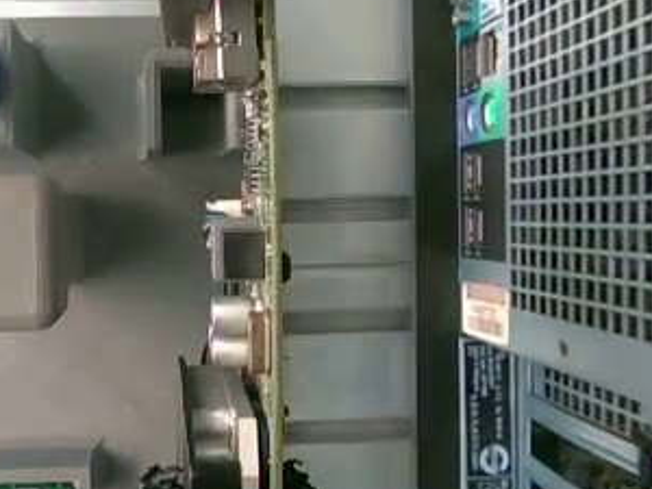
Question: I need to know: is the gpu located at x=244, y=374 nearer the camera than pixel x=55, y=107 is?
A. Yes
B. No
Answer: A. Yes

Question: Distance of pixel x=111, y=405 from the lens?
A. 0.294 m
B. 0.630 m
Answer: A. 0.294 m

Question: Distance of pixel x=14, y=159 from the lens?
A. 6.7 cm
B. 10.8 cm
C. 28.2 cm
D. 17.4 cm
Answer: C. 28.2 cm

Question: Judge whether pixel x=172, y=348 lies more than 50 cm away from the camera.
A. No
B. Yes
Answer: A. No

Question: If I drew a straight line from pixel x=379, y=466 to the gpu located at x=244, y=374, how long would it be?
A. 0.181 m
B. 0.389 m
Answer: A. 0.181 m

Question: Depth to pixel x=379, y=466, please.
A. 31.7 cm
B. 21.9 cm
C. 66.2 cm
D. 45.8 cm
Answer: A. 31.7 cm

